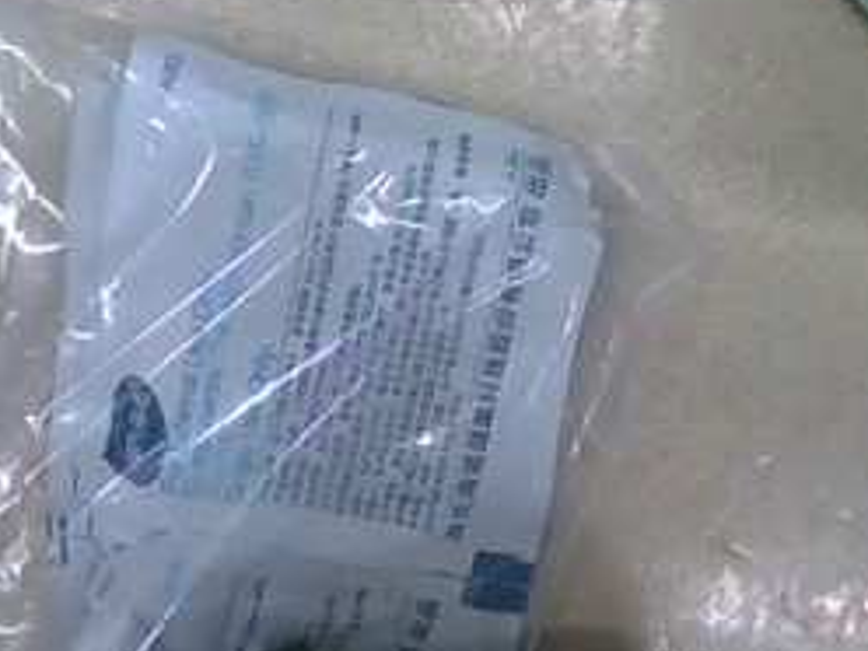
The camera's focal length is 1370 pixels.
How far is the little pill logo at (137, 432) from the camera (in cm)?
15.4
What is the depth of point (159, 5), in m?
0.14
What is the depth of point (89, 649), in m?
0.15
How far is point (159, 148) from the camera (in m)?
0.14
